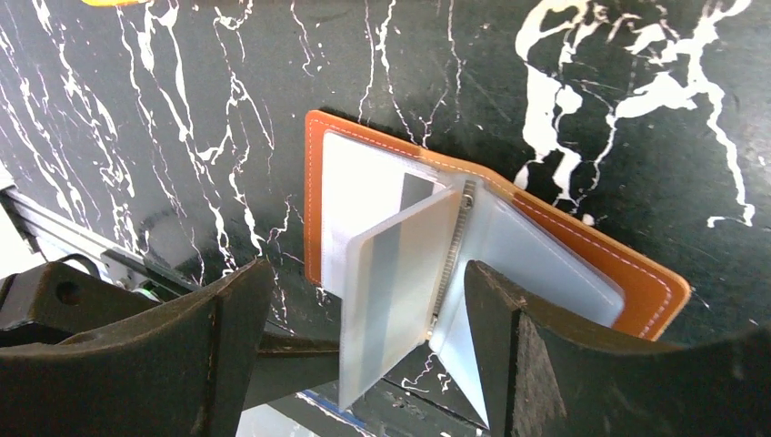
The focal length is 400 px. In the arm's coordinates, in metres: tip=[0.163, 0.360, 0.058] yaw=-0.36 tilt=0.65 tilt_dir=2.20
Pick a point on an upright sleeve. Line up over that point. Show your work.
Upright sleeve: at (391, 291)
Where the gripper would land: (417, 221)
Gap right in the picture: about 0.013 m, ignoring height (the point only appears left of the landing spot because of the viewpoint)
Gap up in the picture: about -0.004 m
Picture right, in the arm's axes = (cos(yaw), sin(yaw)) = (cos(-0.36), sin(-0.36)) = (0.936, -0.352)
Picture up, in the arm's axes = (-sin(yaw), cos(yaw)) = (0.352, 0.936)
Move = gap right * picture right + gap up * picture up = 0.013 * (0.936, -0.352) + (-0.004) * (0.352, 0.936) = (0.011, -0.008) m
Target = tip + move = (0.163, 0.360) + (0.011, -0.008) = (0.174, 0.352) m
Length of the move = sqrt(0.011^2 + (-0.008)^2) = 0.014 m
Lined up already (within 0.02 m)? 0.014 < 0.02, so yes
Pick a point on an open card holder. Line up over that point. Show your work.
Open card holder: at (636, 271)
Where the gripper would land: (417, 221)
Gap right in the picture: about 0.084 m
Gap up in the picture: about 0.017 m, ignoring height (the point only appears below the landing spot because of the viewpoint)
Picture right, in the arm's axes = (cos(yaw), sin(yaw)) = (cos(-0.36), sin(-0.36)) = (0.936, -0.352)
Picture up, in the arm's axes = (-sin(yaw), cos(yaw)) = (0.352, 0.936)
Move = gap right * picture right + gap up * picture up = 0.084 * (0.936, -0.352) + 0.017 * (0.352, 0.936) = (0.085, -0.014) m
Target = tip + move = (0.163, 0.360) + (0.085, -0.014) = (0.248, 0.346) m
Length of the move = sqrt(0.085^2 + (-0.014)^2) = 0.086 m
Lined up already (within 0.02 m)? 0.086 >= 0.02, so no
